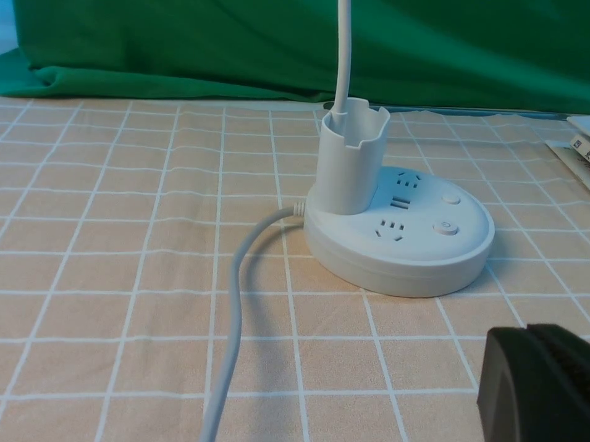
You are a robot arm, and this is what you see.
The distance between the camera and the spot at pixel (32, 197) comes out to 0.42 metres.
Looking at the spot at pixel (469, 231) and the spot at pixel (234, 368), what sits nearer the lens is the spot at pixel (234, 368).
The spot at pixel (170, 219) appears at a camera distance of 0.41 metres.
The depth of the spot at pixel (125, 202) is 0.42 metres.
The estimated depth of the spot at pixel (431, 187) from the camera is 0.41 metres.
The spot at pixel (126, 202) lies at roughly 0.42 metres from the camera.
